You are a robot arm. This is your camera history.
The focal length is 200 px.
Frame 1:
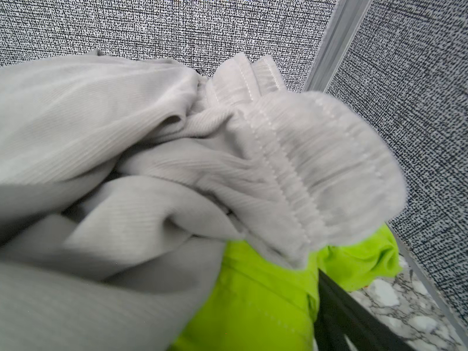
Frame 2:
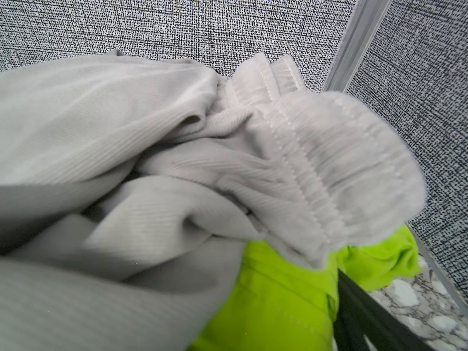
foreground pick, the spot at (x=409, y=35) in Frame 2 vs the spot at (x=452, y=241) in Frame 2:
the spot at (x=452, y=241) in Frame 2
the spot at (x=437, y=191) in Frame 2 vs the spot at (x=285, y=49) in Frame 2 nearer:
the spot at (x=437, y=191) in Frame 2
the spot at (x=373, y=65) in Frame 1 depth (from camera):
13.6 in
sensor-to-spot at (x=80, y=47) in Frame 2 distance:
14.4 in
